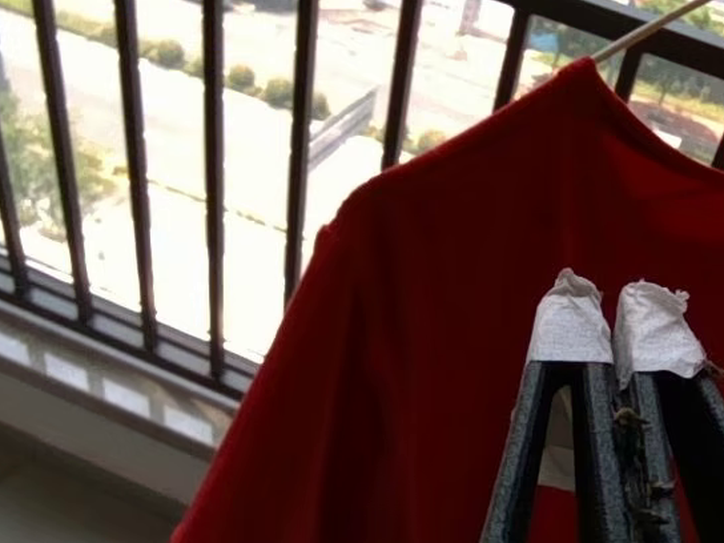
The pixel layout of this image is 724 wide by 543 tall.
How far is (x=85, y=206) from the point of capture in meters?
1.586

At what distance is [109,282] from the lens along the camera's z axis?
1.669m

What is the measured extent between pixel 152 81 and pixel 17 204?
1.544 ft

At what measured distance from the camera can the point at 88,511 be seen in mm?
1774

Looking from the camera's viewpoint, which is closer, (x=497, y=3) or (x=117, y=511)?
(x=497, y=3)

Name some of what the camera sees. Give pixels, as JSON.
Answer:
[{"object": "garment", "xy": [479, 260]}]

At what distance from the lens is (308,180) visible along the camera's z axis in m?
1.304

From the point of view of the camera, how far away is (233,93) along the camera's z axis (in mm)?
1292

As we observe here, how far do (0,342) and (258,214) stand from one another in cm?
64.0

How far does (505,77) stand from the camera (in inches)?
41.28

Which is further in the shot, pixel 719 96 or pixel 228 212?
pixel 228 212

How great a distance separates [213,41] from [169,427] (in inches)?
26.39

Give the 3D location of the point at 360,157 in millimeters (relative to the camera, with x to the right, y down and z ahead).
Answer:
(3, -155, 1230)

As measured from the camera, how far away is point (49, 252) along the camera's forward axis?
1.708 metres

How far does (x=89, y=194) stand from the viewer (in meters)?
1.564

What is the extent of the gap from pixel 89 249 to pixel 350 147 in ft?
2.050

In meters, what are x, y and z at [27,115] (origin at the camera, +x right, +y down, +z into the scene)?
(-0.525, -0.247, 1.543)
